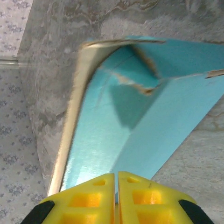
distance camera the spot at pixel x=222, y=27
[inches] No need to be exact.
Answer:
~7in
At what distance from the camera does the spot at pixel x=218, y=15 appear? [inches] No need to be exact.
Answer:
~7in
From where this photo was taken, how far away is the spot at pixel x=34, y=28? [inches] No need to be exact.
Answer:
~23in
Range to the spot at pixel x=18, y=67? [inches] No need to be exact.
Answer:
~33in
Guess how far the spot at pixel x=149, y=202 is from the lens. [inches] No need to be exact.
Answer:
~3in
What's the camera depth reading for the spot at pixel x=37, y=199? [inches] No need to be exact.
Answer:
~28in
If I'm looking through this camera, how far away is the spot at pixel x=133, y=9? [inches] No need to be exact.
Answer:
~10in
